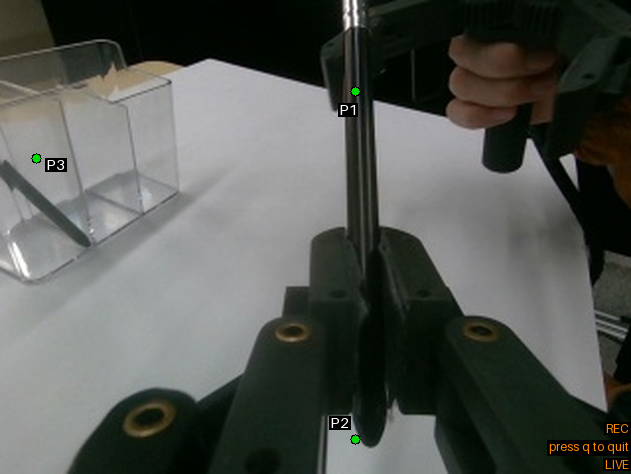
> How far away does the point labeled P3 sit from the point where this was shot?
216 millimetres
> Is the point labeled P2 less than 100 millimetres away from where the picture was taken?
no
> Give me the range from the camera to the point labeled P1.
97 millimetres
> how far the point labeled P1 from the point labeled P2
156 millimetres
